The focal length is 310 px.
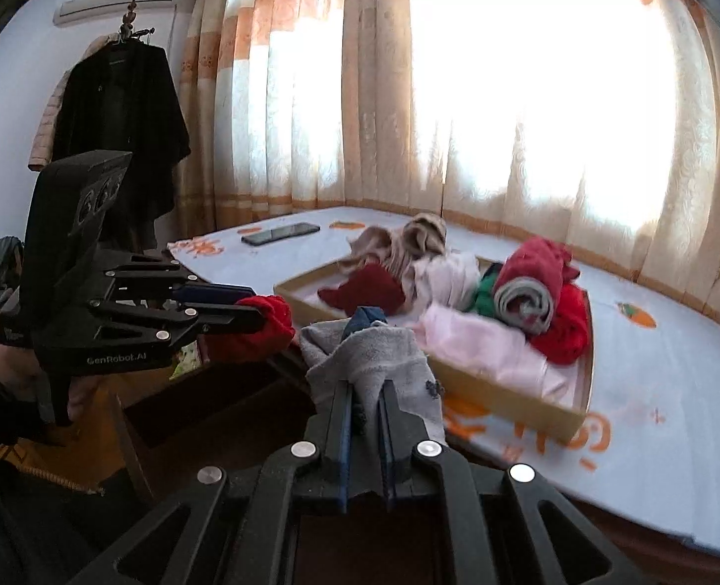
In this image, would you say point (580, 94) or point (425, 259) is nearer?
point (425, 259)

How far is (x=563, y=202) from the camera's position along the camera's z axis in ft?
1.918

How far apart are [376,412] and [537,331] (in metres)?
0.203

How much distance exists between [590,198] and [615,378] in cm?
49.4

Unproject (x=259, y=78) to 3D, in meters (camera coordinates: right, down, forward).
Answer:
(-0.406, -0.886, 0.983)

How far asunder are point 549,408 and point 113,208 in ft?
4.760

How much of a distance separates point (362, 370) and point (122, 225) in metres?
1.388

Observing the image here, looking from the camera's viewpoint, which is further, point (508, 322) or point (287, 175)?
point (287, 175)

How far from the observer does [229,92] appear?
1.148m

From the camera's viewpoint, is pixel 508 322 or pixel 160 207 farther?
pixel 160 207

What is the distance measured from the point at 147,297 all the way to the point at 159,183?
1.210 metres

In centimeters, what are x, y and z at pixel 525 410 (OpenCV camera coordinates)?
(11.5, 8.0, 17.8)

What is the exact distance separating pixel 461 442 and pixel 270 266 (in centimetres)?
41.5

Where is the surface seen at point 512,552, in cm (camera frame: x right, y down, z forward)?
(3.5, 5.8, 4.4)

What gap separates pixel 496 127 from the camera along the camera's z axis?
614mm

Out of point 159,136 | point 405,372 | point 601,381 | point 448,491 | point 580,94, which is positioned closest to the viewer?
point 448,491

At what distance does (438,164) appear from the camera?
2.518 ft

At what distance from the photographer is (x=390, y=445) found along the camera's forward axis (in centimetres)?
7.8

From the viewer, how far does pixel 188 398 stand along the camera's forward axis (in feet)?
1.088

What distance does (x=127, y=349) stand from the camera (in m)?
0.131

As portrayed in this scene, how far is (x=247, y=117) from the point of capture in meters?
1.116

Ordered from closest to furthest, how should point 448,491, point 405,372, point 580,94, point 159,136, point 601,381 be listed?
point 448,491, point 405,372, point 601,381, point 580,94, point 159,136

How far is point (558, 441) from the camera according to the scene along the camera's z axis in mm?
166
